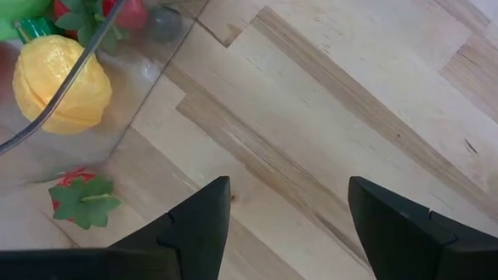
(1) Sweeping upward from the bottom border of the picture, would the lime-green fruit at <25, 2> be reached after the yellow fruit at <49, 55>? Answer in JSON.
Solution: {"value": "yes"}
(2) For the lime-green fruit at <25, 2> to switch to the other side of the gripper, must it move right or left in the camera's view? Answer in JSON.
Solution: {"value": "right"}
(3) Say someone nudges the yellow fruit at <49, 55> straight away from the middle of the picture. Would it slide left or right? Answer in JSON.
Solution: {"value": "left"}
